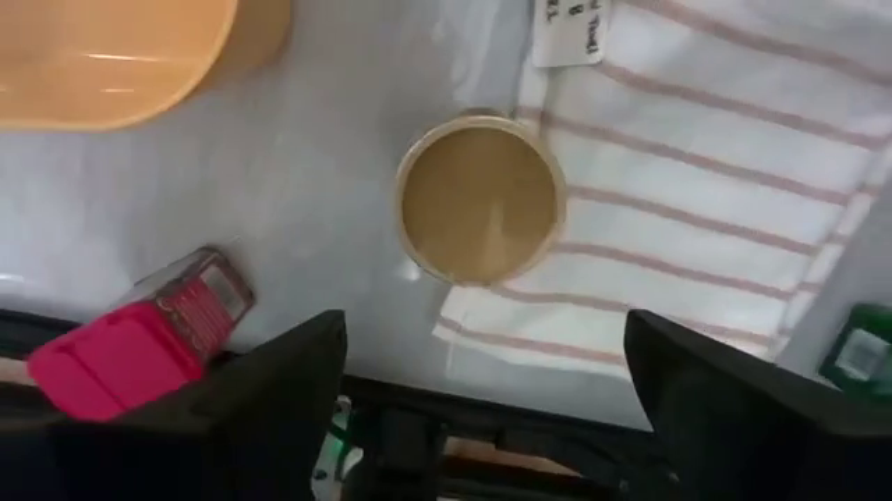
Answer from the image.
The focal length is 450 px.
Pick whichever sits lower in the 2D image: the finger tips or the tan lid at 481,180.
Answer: the finger tips
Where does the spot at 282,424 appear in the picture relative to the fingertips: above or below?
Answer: below
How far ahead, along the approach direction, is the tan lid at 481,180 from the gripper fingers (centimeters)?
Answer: 5.5
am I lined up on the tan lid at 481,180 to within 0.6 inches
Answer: no
